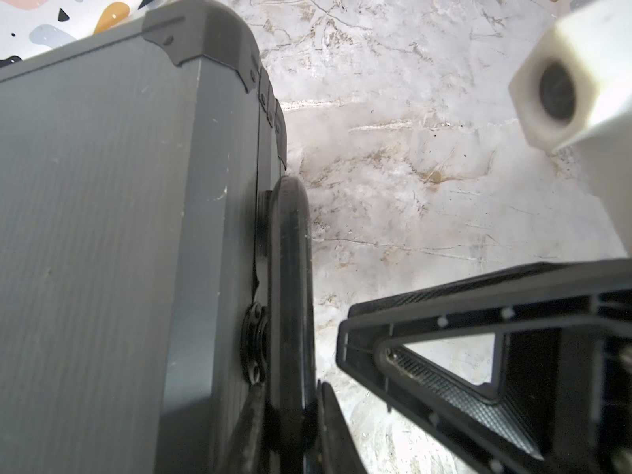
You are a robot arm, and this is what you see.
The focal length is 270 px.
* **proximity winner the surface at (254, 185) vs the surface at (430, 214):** surface at (254, 185)
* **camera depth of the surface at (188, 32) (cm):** 12
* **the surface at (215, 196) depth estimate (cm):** 10
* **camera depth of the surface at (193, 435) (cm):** 7
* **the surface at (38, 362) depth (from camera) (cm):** 9
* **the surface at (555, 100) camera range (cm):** 10
